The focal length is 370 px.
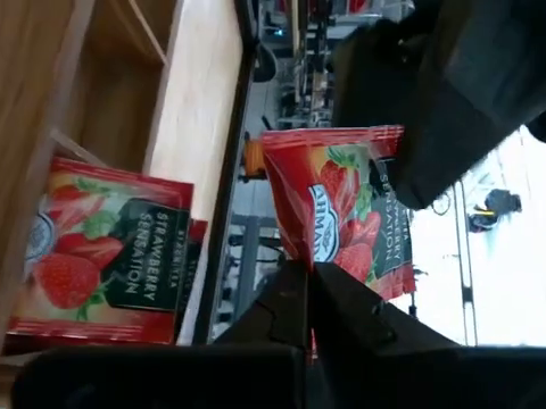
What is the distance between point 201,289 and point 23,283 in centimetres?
33.9

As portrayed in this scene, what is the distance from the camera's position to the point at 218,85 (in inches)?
18.91

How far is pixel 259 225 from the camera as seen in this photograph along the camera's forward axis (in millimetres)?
2806

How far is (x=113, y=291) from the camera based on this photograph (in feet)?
0.46

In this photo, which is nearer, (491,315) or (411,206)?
(411,206)

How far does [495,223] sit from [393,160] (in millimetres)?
4120

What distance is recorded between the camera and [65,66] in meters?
0.13

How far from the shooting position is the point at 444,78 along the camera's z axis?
101 mm

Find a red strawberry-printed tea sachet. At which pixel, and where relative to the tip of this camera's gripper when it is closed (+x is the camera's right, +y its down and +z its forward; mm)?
[344,216], offset (12, -16, 6)

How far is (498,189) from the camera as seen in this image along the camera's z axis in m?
3.73

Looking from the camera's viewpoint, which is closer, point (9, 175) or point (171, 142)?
point (9, 175)

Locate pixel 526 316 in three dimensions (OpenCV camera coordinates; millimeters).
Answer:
(2231, 988, 3213)

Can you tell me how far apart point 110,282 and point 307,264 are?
8.4 cm

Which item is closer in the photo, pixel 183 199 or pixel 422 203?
pixel 422 203

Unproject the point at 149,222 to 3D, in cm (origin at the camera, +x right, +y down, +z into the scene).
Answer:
(-5.1, 0.7, 15.0)

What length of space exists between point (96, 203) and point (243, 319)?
100mm

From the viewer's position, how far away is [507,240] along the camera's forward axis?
350.2 centimetres

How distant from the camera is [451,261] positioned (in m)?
3.67
